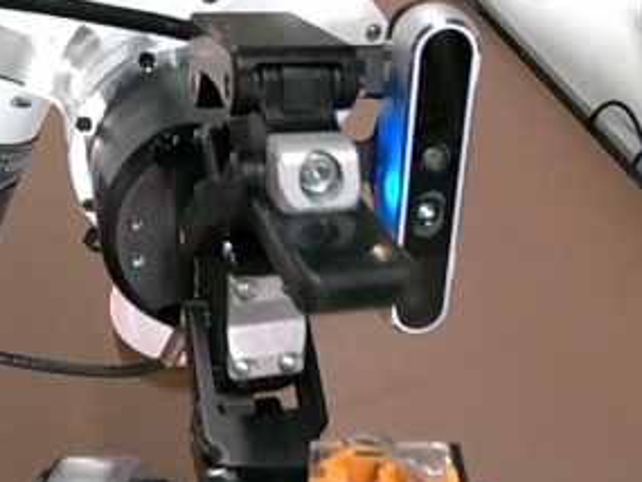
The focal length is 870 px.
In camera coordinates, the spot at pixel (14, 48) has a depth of thirteen inches.
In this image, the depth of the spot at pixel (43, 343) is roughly thirty-three inches.
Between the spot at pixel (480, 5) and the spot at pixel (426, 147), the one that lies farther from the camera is the spot at pixel (480, 5).
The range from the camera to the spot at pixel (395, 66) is ten inches.
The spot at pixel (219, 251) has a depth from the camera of eleven inches.
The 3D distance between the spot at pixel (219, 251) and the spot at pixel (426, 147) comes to three inches.
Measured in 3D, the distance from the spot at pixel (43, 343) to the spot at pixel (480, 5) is thirty inches.
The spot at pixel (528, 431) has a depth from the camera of twenty-seven inches.
